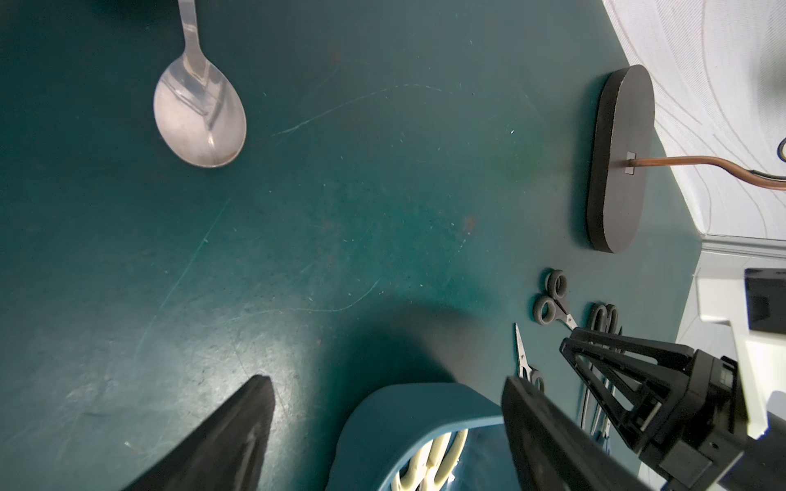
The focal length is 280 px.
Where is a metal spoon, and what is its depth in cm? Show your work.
Position in the image: (197, 106)
Edges: (153, 104), (221, 73)
Apparent size = sqrt((221 - 153)^2 + (104 - 73)^2) = 75 px
Actual size ≈ 3.2 cm
Depth = focal length * actual size / apparent size = 280 * 3.2 / 75 = 11.9 cm
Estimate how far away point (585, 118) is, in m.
0.320
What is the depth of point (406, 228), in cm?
20.9
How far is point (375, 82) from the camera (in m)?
0.184
